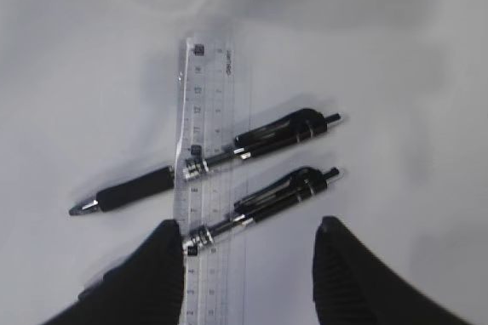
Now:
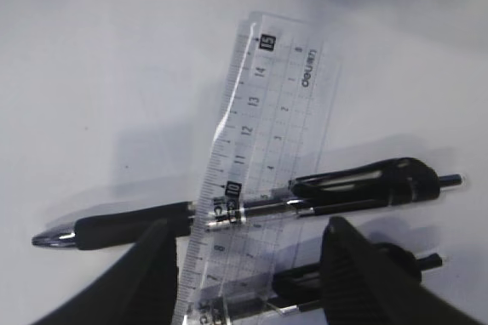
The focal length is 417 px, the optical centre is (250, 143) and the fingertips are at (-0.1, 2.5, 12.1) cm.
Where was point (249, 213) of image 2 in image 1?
[210, 165]
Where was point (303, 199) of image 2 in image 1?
[243, 148]
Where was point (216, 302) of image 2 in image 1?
[200, 228]
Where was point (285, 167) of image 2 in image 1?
[227, 129]
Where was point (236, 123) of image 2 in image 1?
[189, 107]
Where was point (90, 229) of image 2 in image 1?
[107, 195]
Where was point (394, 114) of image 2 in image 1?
[292, 82]
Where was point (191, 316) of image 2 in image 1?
[185, 239]
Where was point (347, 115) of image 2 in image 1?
[261, 88]
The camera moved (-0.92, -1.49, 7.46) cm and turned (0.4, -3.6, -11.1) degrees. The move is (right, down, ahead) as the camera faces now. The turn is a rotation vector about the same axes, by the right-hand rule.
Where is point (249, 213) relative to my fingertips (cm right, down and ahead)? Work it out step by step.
In image 1: (210, 165)
Lens distortion: small
Corrected for the turn = (210, 165) rotated by (-0.4, 3.6, 11.1) degrees = (232, 162)
Parallax in y = 162 - 213 = -51 px
Pixels from centre = 162 - 143 = 19 px
Depth = (focal length · move down - pixels from centre · move ahead) / parallax = (417 · (-1.49) - 19 · 7.46) / (-51) = (-621.33 - 141.74) / (-51) = -763.07 / (-51) = 15.0 cm
Right of the camera = (x - centre x) · depth / focal length = (249 - 250) · 15.0 / 417 = 0.0 cm
Down from the camera = (y - centre y) · depth / focal length = (213 - 143) · 15.0 / 417 = 2.5 cm
Offset = (right, down, depth) - fingertips = (0.0, 2.5, 15.0) - (-0.1, 2.5, 12.1) = (0.1, 0.0, 2.9) cm
Between the fingers? no
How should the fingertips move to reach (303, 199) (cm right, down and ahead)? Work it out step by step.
In image 1: (243, 148)
Lens distortion: small
Corrected for the turn = (243, 148) rotated by (-0.4, 3.6, 11.1) degrees = (268, 152)
Parallax in y = 152 - 199 = -47 px
Pixels from centre = 152 - 143 = 9 px
Depth = (focal length · move down - pixels from centre · move ahead) / parallax = (417 · (-1.49) - 9 · 7.46) / (-47) = (-621.33 - 67.14) / (-47) = -688.47 / (-47) = 14.6 cm
Right of the camera = (x - centre x) · depth / focal length = (303 - 250) · 14.6 / 417 = 1.9 cm
Down from the camera = (y - centre y) · depth / focal length = (199 - 143) · 14.6 / 417 = 2.0 cm
Offset = (right, down, depth) - fingertips = (1.9, 2.0, 14.6) - (-0.1, 2.5, 12.1) = (2.0, -0.5, 2.5) cm
Between the fingers? no
